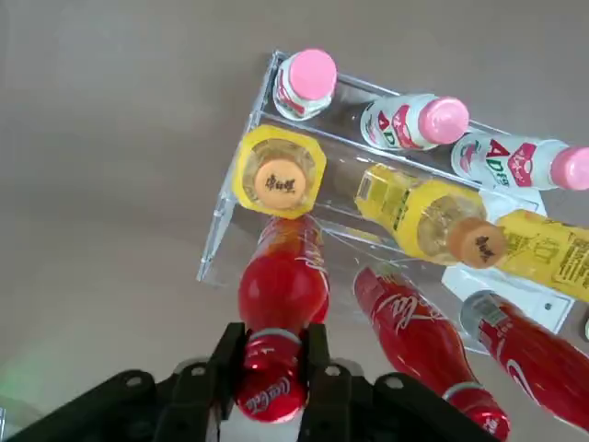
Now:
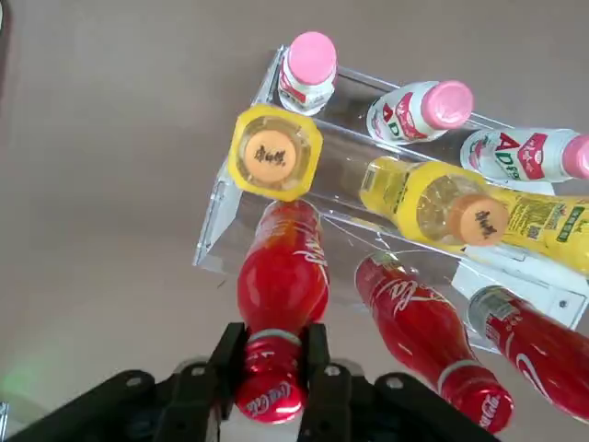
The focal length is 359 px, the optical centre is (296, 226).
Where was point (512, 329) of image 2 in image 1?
[503, 335]
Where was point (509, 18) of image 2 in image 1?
[499, 24]
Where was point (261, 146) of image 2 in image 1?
[272, 175]
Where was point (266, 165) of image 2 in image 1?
[276, 192]
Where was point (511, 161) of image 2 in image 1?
[501, 168]
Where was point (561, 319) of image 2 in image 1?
[547, 323]
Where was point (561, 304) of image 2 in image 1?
[546, 306]
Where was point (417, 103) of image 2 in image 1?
[414, 117]
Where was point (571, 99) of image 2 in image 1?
[556, 104]
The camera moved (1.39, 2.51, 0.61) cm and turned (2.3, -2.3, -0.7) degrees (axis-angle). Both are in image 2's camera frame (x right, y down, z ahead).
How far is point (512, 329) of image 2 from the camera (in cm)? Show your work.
Same point in image 1: (503, 335)
Lens distortion: small
Without the rotation = (503, 335) rotated by (-2.3, 2.3, 0.7) degrees = (524, 357)
Shift in y = 357 − 329 = 28 px
Pixels from centre = 357 − 226 = 131 px
Depth = (focal length × move down − pixels from centre × move ahead) ÷ shift = (359 × 2.51 − 131 × 0.61) ÷ 28 = (901.09 − 79.91) ÷ 28 = 821.18 ÷ 28 = 29.3 cm
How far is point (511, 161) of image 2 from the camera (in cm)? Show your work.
Same point in image 1: (501, 168)
Lens distortion: small
Without the rotation = (501, 168) rotated by (-2.3, 2.3, 0.7) degrees = (520, 184)
Shift in y = 184 − 161 = 23 px
Pixels from centre = 184 − 226 = -42 px
Depth = (focal length × move down − pixels from centre × move ahead) ÷ shift = (359 × 2.51 − (-42) × 0.61) ÷ 23 = (901.09 − (-25.62)) ÷ 23 = 926.71 ÷ 23 = 40.3 cm
